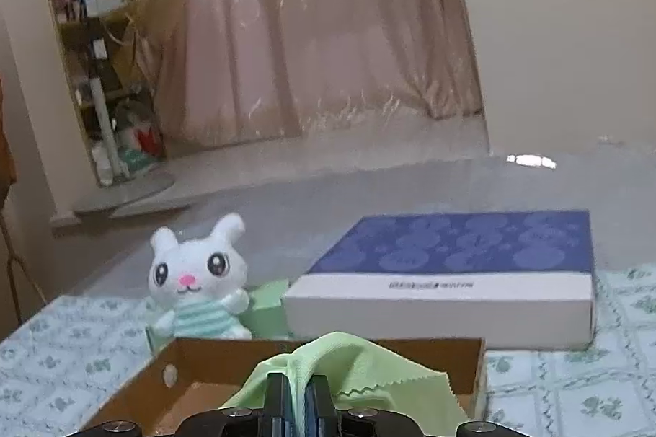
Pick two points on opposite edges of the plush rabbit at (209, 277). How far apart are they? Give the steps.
Real size ≈ 12.4 cm
Opposite edges: (148, 281), (247, 275)
Size in pixels = √((247 - 148)² + (281 - 275)²) = 99 px
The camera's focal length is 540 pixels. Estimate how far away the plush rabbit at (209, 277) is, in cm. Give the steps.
Distance = focal length × real size / size in pixels = 540 × 12.4 / 99 = 67.6 cm
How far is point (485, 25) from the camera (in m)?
1.184
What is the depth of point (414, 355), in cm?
49.0
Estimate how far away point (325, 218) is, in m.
1.078
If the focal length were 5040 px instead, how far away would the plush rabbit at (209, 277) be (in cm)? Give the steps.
Distance = focal length × real size / size in pixels = 5040 × 12.4 / 99 = 631.3 cm
